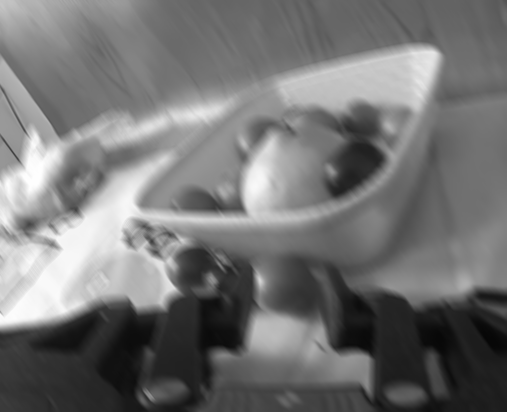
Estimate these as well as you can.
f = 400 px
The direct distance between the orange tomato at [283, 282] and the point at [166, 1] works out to 30.9 centimeters.
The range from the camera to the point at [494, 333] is 7.2 centimeters.
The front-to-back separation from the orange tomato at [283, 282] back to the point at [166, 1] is 18.1 centimeters.
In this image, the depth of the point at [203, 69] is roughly 40.9 centimeters.
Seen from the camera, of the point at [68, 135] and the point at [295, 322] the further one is the point at [68, 135].
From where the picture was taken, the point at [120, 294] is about 27.1 centimeters away.
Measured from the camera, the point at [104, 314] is 8.5 centimeters away.
